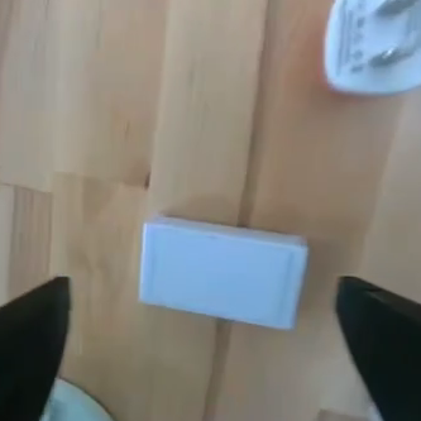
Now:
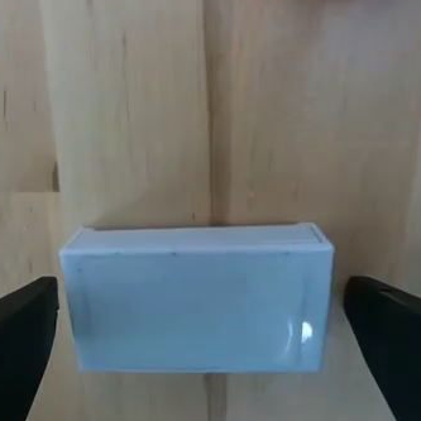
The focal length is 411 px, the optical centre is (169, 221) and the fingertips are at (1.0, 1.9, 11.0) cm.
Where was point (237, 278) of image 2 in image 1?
[246, 261]
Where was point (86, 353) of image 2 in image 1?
[146, 291]
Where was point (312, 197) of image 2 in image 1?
[303, 219]
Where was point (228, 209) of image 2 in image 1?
[250, 217]
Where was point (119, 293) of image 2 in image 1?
[175, 253]
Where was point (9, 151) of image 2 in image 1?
[123, 159]
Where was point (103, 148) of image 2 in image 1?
[181, 167]
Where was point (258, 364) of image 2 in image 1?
[250, 318]
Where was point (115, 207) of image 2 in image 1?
[181, 205]
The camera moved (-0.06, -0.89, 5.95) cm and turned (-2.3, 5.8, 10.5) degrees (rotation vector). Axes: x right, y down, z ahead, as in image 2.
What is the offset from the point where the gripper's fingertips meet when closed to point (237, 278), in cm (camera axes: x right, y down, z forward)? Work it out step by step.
In image 1: (246, 261)
Lens distortion: small
With the camera's turn undone = (246, 261) rotated by (2.3, -5.8, -10.5) degrees = (208, 233)
Parallax in y = 233 - 278 = -45 px
Pixels from centre = 233 - 221 = 12 px
Depth = (focal length * move down - pixels from centre * move ahead) / parallax = (411 * (-0.89) - 12 * 5.95) / (-45) = (-365.79 - 71.4) / (-45) = -437.19 / (-45) = 9.7 cm
Right of the camera = (x - centre x) * depth / focal length = (237 - 169) * 9.7 / 411 = 1.6 cm
Down from the camera = (y - centre y) * depth / focal length = (278 - 221) * 9.7 / 411 = 1.3 cm
Offset = (right, down, depth) - fingertips = (1.6, 1.3, 9.7) - (1.0, 1.9, 11.0) = (0.6, -0.6, -1.3) cm
Between the fingers? yes
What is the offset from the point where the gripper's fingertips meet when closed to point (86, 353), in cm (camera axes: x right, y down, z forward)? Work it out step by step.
In image 1: (146, 291)
Lens distortion: small
With the camera's turn undone = (146, 291) rotated by (2.3, -5.8, -10.5) degrees = (116, 282)
Parallax in y = 282 - 353 = -71 px
Pixels from centre = 282 - 221 = 61 px
Depth = (focal length * move down - pixels from centre * move ahead) / parallax = (411 * (-0.89) - 61 * 5.95) / (-71) = (-365.79 - 362.95) / (-71) = -728.74 / (-71) = 10.3 cm
Right of the camera = (x - centre x) * depth / focal length = (86 - 169) * 10.3 / 411 = -2.1 cm
Down from the camera = (y - centre y) * depth / focal length = (353 - 221) * 10.3 / 411 = 3.3 cm
Offset = (right, down, depth) - fingertips = (-2.1, 3.3, 10.3) - (1.0, 1.9, 11.0) = (-3.1, 1.4, -0.7) cm
Between the fingers? maybe
